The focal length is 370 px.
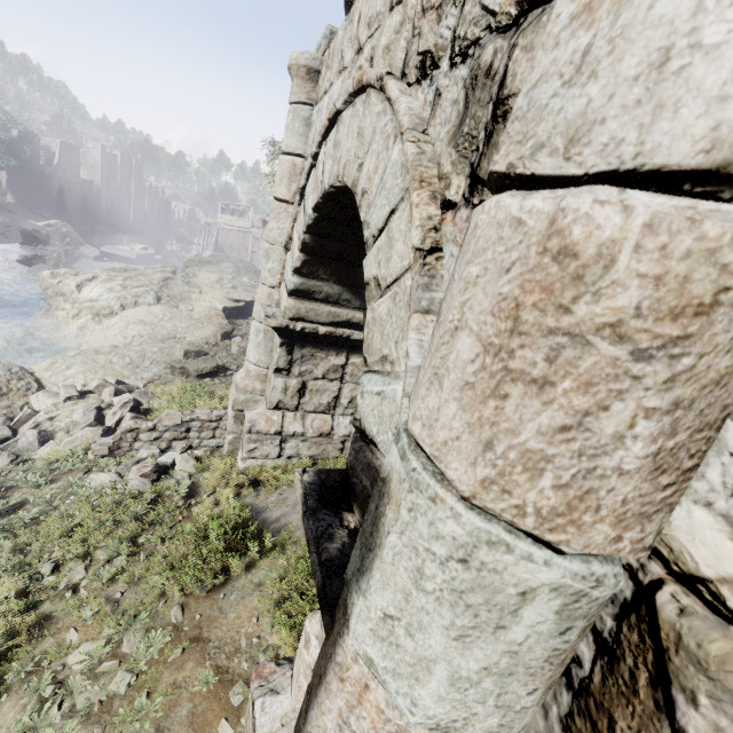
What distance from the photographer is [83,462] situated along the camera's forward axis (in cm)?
612

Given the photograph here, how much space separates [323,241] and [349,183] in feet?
6.03

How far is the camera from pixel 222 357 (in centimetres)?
1124

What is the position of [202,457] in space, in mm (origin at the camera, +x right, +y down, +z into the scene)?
(-2859, 1584, 6375)

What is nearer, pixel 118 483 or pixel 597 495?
pixel 597 495

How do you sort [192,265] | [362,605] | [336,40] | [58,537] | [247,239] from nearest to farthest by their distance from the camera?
[362,605] < [336,40] < [58,537] < [192,265] < [247,239]

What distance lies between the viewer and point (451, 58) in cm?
163

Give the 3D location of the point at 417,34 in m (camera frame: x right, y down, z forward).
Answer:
(0.28, -1.83, 2.02)

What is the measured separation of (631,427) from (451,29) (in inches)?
76.8

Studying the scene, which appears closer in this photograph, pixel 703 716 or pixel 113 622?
pixel 703 716

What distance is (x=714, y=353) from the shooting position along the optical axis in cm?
55

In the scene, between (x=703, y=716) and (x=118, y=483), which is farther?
(x=118, y=483)

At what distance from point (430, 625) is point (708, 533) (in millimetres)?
578

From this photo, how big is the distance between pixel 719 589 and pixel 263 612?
4.19 meters

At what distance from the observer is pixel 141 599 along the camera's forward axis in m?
3.76

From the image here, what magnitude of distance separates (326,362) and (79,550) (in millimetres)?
3867

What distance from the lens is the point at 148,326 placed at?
12.8m

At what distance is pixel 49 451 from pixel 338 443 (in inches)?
216

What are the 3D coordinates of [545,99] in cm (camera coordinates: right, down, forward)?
(32, -48, 66)

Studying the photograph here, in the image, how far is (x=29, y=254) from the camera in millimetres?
29391

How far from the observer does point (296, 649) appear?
11.3 ft

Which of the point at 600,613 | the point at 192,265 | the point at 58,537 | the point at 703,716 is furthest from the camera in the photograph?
the point at 192,265

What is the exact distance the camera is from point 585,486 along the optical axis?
0.64 m
